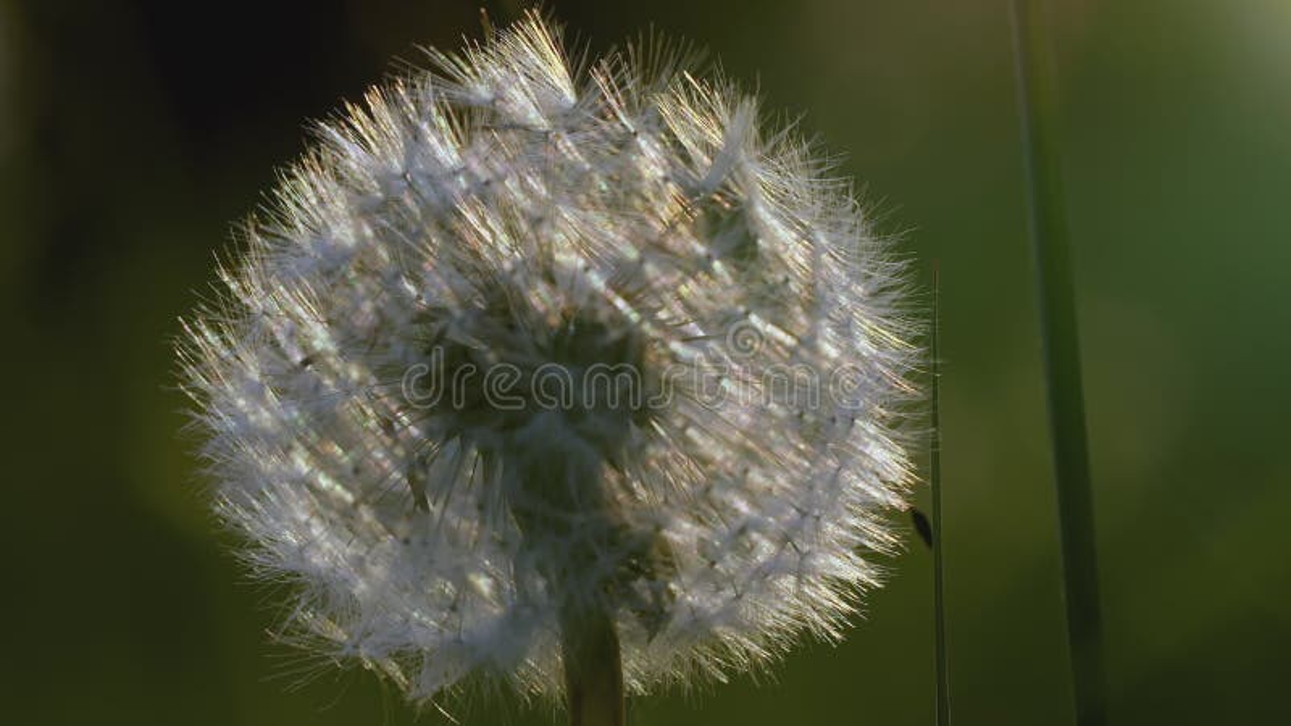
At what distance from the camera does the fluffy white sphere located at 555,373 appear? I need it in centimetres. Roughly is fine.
Approximately 11cm.
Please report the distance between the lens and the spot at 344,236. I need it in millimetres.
Its depth is about 118mm.
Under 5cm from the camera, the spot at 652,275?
no
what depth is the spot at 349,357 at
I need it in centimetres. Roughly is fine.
Somewhere near 11cm.
